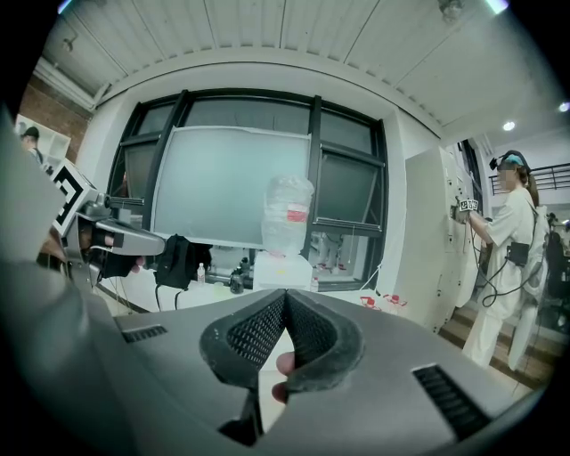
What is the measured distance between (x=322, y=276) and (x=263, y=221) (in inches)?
45.35

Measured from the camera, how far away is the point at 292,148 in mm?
1340

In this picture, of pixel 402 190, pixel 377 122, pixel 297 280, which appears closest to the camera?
pixel 297 280

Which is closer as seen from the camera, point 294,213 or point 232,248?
point 294,213

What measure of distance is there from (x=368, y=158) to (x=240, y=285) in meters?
1.88

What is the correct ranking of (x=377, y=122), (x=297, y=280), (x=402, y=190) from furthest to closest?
(x=377, y=122), (x=402, y=190), (x=297, y=280)

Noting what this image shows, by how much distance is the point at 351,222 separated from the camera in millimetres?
1326

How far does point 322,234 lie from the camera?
1508 millimetres

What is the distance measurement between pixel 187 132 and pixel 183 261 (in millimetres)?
1460

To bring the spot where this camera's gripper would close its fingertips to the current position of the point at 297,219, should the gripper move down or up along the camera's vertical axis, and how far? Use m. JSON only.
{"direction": "up", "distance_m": 0.070}

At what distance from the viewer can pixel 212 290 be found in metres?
1.06

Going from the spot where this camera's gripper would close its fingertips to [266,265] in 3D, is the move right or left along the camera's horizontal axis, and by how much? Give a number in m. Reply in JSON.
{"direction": "left", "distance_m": 0.088}

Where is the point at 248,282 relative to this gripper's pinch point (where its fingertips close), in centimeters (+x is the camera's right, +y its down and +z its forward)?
(-34.6, 51.4, 107.8)

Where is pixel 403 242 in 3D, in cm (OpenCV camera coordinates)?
(115.1, 19.7, 107.3)

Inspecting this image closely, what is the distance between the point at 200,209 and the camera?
4.104 ft

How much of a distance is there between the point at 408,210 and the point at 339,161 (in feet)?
2.94

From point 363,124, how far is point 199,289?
9.117 feet

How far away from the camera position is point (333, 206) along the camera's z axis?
1.42 m

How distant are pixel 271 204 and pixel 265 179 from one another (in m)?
0.69

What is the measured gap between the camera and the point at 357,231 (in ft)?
4.37

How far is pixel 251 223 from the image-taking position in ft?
4.29

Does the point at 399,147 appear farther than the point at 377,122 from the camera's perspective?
No

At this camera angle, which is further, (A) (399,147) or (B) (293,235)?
(A) (399,147)

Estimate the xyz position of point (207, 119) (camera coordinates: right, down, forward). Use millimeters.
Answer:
(-960, -1274, 1295)

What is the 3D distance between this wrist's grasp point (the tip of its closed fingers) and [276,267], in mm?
584

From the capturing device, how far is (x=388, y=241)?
1259 mm

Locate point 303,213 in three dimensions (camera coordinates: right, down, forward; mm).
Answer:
(96, -51, 728)
